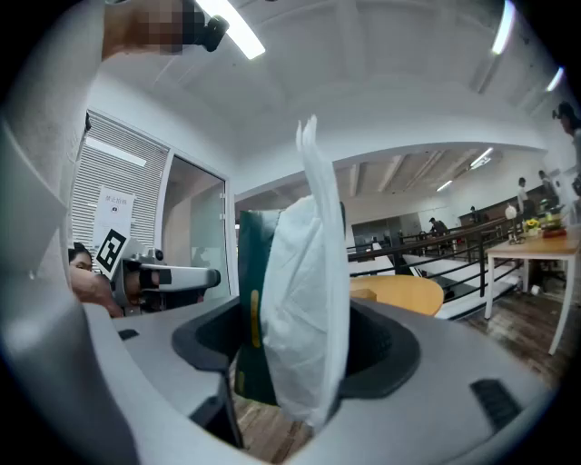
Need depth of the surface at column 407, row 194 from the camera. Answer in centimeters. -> 474.3 cm
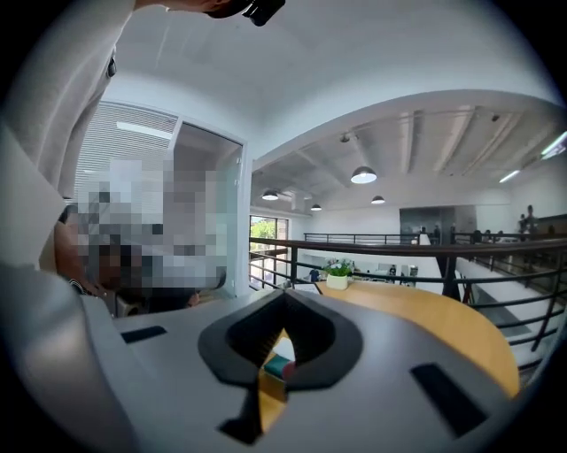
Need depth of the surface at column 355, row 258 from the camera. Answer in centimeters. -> 523.7 cm
